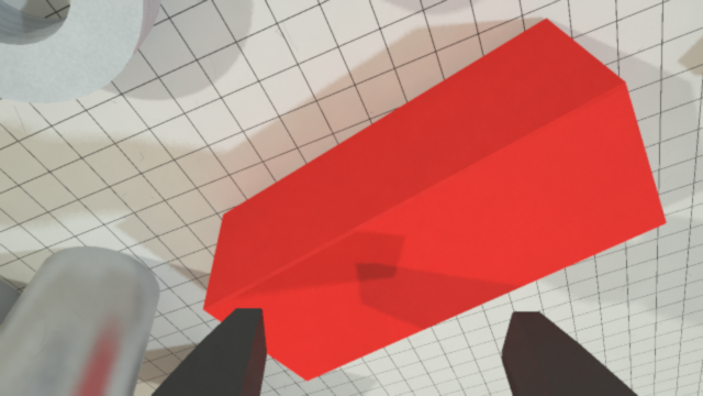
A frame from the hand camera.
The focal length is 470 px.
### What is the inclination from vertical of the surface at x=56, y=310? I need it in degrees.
about 1°

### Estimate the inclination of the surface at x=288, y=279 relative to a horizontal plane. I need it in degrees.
about 0°

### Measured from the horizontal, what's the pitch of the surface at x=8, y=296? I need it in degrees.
about 90°

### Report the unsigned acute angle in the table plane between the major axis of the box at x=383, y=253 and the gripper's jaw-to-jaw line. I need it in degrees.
about 35°

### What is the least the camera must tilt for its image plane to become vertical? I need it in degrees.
about 51°

